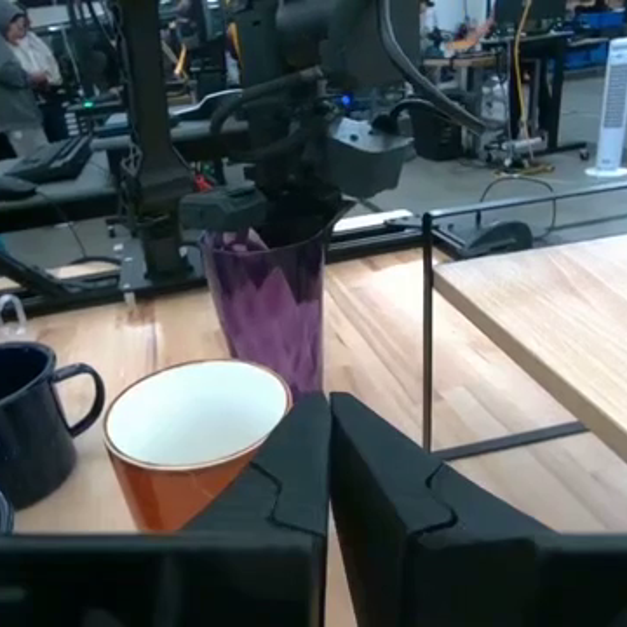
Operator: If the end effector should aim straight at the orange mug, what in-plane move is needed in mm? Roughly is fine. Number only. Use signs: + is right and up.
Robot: -55, -88
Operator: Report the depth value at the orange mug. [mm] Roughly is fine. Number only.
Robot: 277
